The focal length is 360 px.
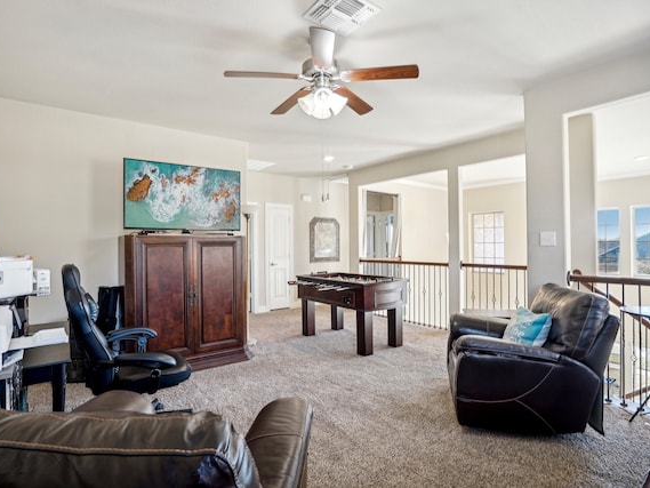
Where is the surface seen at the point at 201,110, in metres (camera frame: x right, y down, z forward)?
(-1.27, -1.38, 3.75)

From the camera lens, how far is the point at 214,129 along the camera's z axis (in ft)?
14.4

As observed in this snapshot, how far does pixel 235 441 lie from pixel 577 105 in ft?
11.8

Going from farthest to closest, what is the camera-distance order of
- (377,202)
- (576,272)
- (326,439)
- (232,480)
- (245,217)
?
(377,202), (245,217), (576,272), (326,439), (232,480)

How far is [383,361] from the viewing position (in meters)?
3.86

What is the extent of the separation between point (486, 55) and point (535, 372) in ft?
7.37

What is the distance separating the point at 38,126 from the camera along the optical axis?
3594 millimetres

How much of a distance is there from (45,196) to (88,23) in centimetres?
205

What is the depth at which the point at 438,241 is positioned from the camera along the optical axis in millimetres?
8554

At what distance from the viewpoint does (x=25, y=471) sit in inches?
24.2

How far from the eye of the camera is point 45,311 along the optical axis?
362 cm

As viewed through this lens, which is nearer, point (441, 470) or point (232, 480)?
point (232, 480)

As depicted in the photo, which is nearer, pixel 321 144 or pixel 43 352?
pixel 43 352

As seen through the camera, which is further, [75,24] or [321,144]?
[321,144]

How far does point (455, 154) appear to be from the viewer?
17.0 ft

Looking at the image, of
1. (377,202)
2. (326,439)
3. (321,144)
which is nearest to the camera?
(326,439)

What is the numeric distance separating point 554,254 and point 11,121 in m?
5.16

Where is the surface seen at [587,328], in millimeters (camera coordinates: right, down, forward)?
(1612, 519, 2181)

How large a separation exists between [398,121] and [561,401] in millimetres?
3144

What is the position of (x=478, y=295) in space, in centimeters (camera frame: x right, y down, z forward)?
(345, 116, 805)

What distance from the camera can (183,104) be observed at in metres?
3.60

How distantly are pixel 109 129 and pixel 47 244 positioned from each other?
1343mm

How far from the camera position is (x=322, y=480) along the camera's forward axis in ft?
6.32
